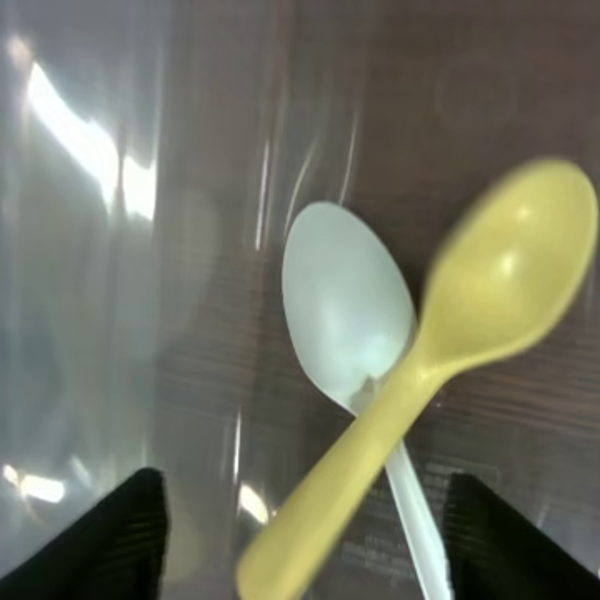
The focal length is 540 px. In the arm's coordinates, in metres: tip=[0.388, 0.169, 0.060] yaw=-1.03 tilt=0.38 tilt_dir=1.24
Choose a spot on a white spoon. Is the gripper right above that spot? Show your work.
White spoon: pixel (349, 305)
Where the gripper would land: (358, 393)
Gap right in the image ≈ -0.004 m
Gap up in the image ≈ 0.024 m
Image right, in the arm's axes = (cos(yaw), sin(yaw)) = (cos(-1.03), sin(-1.03)) = (0.515, -0.857)
Image up, in the arm's axes = (-sin(yaw), cos(yaw)) = (0.857, 0.515)
Move = gap right × image right + gap up × image up = -0.004 × (0.515, -0.857) + 0.024 × (0.857, 0.515) = (0.019, 0.016) m
Goal = tip + move = (0.388, 0.169) + (0.019, 0.016) = (0.407, 0.185) m
Length of the move = √(0.019² + 0.016²) = 0.025 m
Lined up (within 0.02 m)? 0.025 ≥ 0.02, so no
